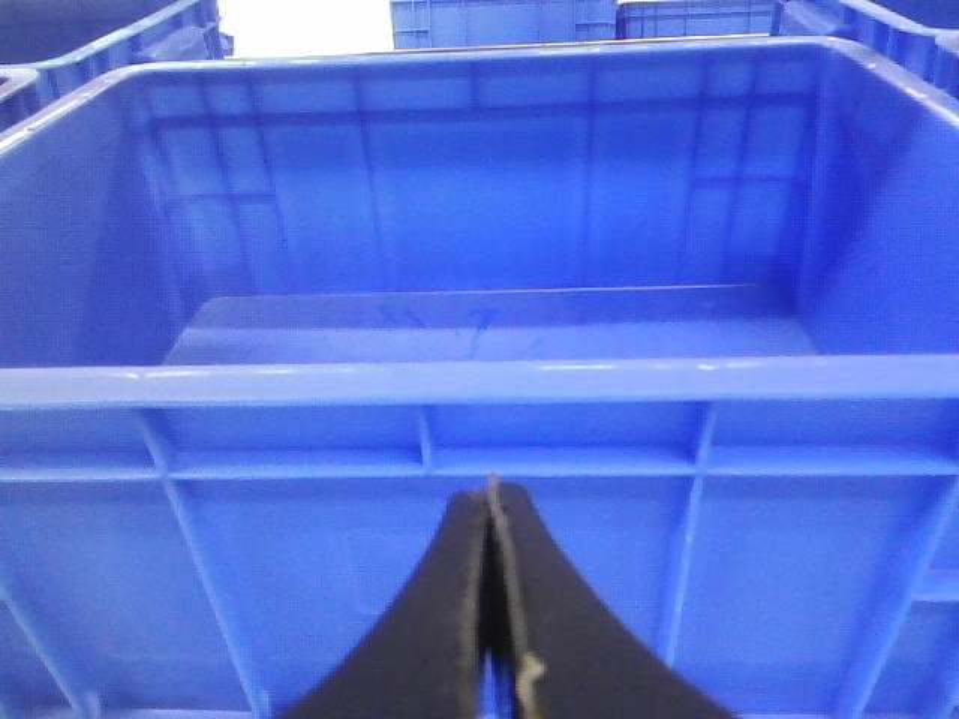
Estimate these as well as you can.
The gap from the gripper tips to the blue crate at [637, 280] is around 0.412 meters.
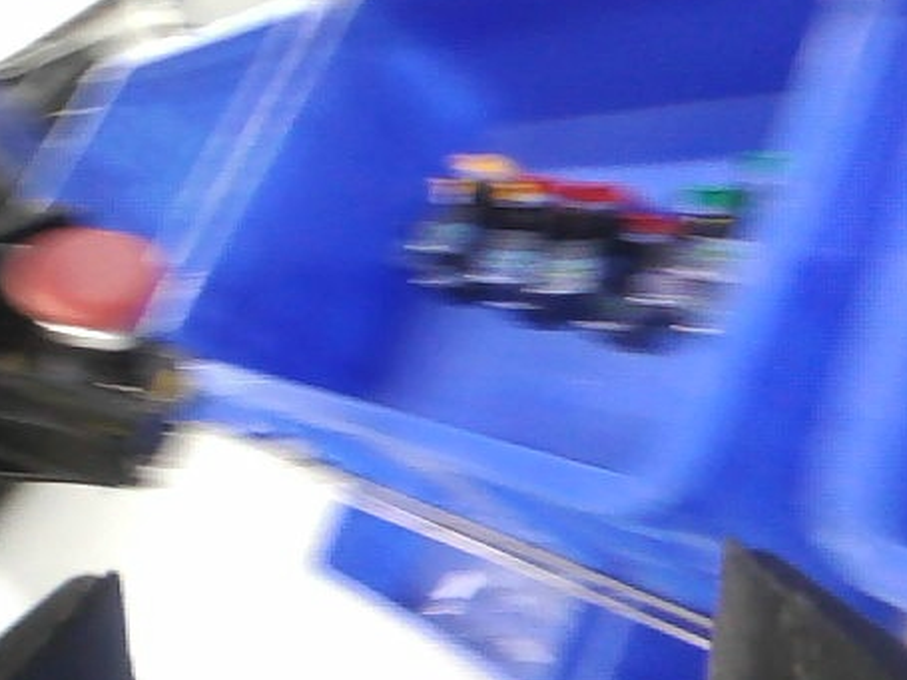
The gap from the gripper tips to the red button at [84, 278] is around 0.182 meters.
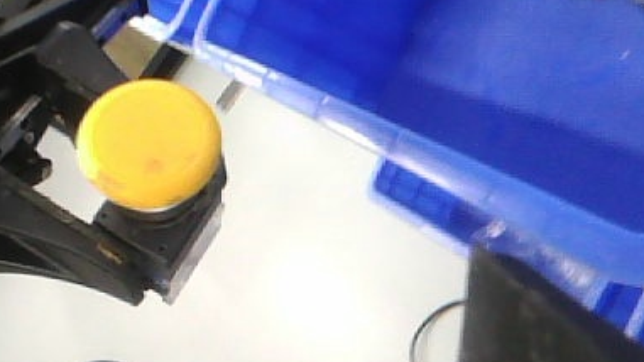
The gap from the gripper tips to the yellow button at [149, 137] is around 0.104 meters.
